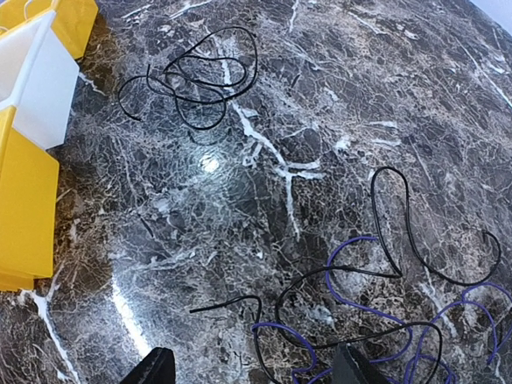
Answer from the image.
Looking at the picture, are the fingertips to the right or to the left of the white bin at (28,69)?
right
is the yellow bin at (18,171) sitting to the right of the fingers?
no
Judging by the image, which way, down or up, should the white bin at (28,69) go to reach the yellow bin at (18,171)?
down
